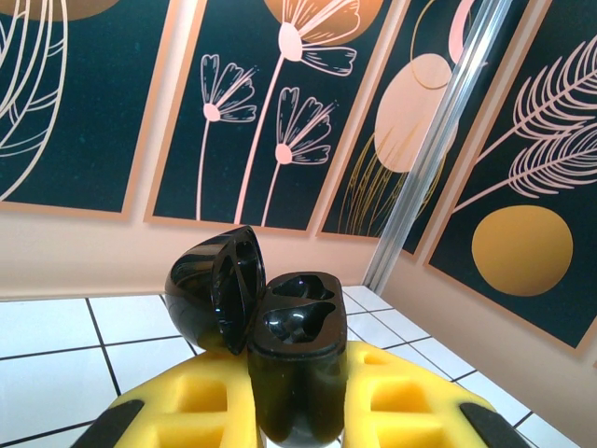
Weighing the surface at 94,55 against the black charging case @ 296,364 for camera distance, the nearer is the black charging case @ 296,364.
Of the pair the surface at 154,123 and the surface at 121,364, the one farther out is the surface at 154,123.
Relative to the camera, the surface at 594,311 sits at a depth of 0.62 m.
